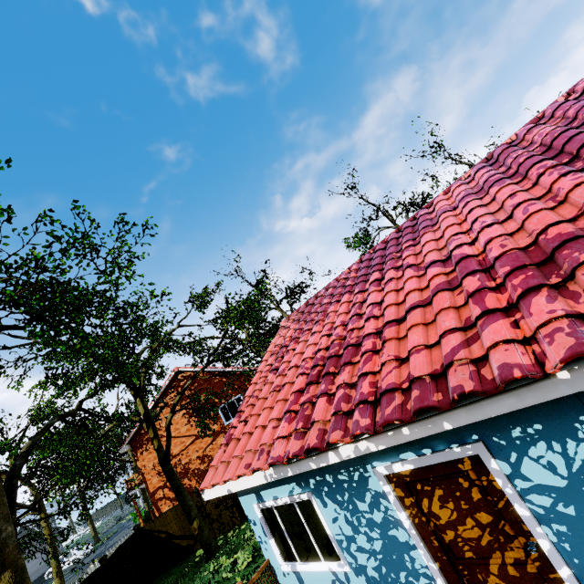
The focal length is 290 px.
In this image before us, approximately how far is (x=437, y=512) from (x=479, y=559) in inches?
25.9

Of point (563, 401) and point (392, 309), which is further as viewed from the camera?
point (392, 309)

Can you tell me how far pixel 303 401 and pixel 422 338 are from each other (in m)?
2.62

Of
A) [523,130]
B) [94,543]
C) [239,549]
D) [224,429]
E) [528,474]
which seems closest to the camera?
[528,474]

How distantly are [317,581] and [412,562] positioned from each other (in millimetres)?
2472

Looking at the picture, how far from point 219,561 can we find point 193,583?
108 centimetres

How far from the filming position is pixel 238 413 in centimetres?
818

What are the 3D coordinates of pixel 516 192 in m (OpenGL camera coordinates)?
(3.77, 1.68, -4.91)

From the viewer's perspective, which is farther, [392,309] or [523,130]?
[523,130]

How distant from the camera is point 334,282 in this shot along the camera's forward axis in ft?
32.6

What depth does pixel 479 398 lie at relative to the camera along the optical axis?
305cm

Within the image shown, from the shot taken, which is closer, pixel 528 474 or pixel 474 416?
pixel 474 416

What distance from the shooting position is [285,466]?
4984mm

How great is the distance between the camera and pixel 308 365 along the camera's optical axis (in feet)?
22.4

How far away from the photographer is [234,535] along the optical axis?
14.1 metres

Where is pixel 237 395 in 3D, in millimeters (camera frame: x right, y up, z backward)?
(-4088, -7798, -21984)

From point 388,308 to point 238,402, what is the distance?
19.2 metres

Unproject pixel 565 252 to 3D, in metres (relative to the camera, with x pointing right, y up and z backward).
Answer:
(3.09, 0.45, -3.30)

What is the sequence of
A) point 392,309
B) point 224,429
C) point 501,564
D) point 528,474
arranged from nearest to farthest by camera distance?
1. point 528,474
2. point 501,564
3. point 392,309
4. point 224,429

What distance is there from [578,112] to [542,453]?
18.8 feet

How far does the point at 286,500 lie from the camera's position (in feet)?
19.5

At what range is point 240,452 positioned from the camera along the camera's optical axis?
6.41m

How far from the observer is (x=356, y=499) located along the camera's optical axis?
4.93m
